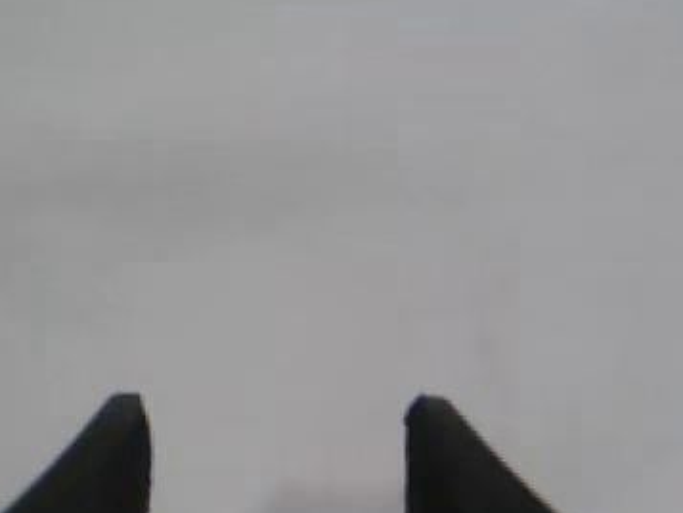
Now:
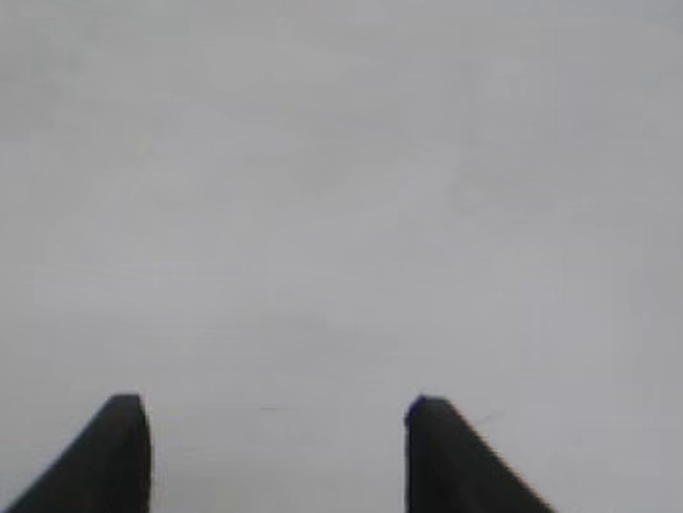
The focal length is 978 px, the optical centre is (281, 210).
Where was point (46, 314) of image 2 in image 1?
out of view
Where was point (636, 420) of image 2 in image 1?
out of view
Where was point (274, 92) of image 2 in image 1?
[231, 423]
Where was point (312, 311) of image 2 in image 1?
out of view
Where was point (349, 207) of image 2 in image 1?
out of view
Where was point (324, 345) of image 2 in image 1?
out of view
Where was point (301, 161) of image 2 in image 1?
out of view
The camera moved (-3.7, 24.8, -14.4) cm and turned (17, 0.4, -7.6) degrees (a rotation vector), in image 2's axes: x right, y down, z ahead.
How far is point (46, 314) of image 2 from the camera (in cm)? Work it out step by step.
In image 1: out of view, so can't triangulate
Depth by eye ≈ 39.8 cm
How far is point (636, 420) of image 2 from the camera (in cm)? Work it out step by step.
In image 1: out of view, so can't triangulate
Depth by eye ≈ 36.8 cm
